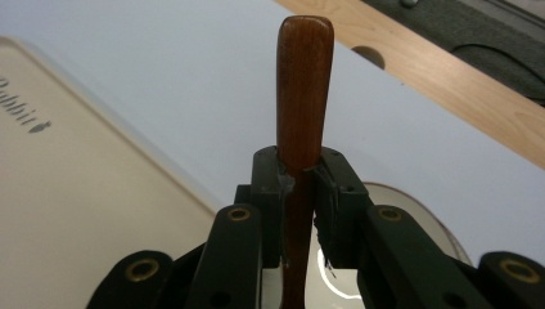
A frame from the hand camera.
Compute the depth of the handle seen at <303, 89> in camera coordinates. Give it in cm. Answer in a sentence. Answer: That's 8.2 cm.
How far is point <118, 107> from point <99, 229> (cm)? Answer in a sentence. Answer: My estimate is 12.3 cm.
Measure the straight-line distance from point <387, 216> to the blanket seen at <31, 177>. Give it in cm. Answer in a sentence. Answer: This photo doesn't show any blanket.
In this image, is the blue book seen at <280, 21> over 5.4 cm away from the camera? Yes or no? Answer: This image doesn't seem to have a blue book in it.
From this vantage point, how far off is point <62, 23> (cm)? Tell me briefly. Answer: Around 32.1 cm.
